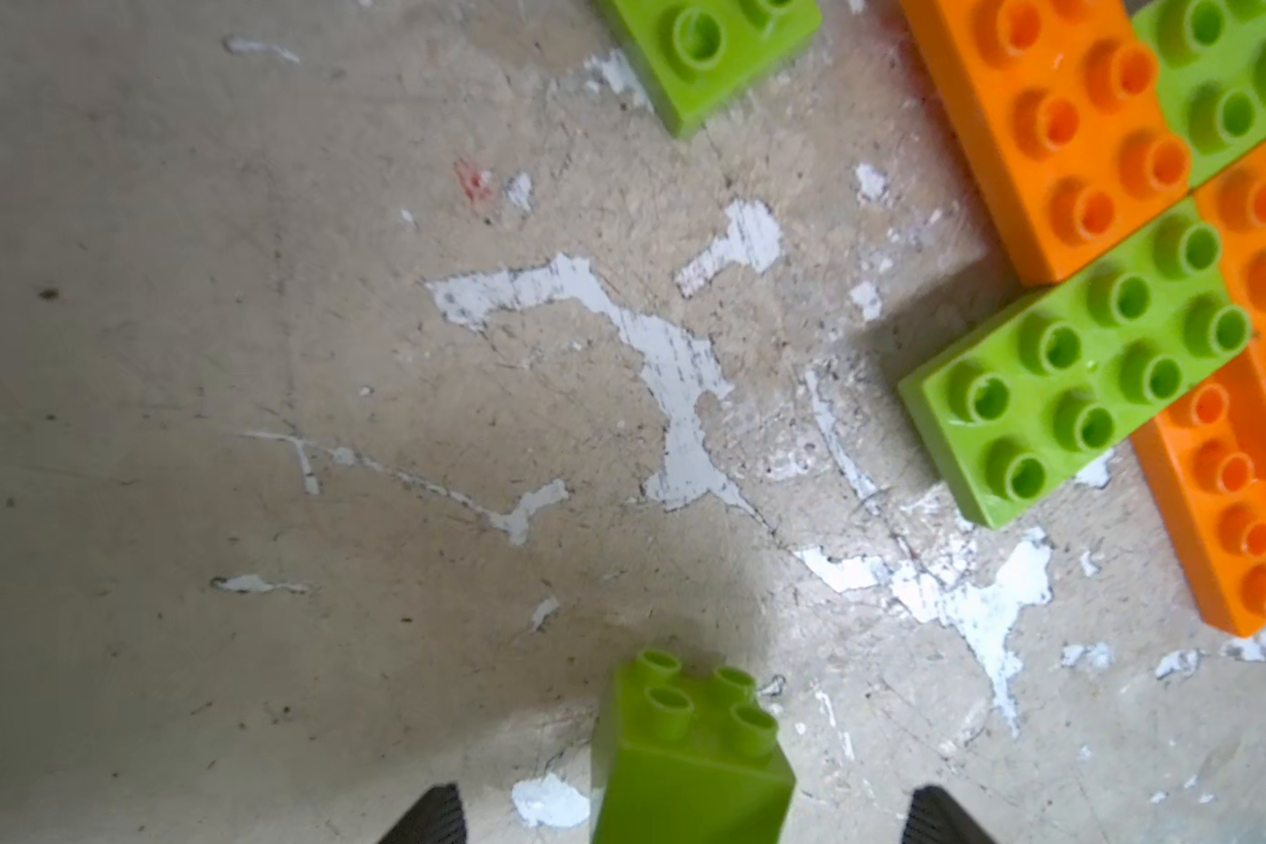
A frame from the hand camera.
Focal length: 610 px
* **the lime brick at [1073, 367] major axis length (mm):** 63
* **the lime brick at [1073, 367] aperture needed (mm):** 34
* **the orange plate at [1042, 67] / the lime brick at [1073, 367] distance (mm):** 50
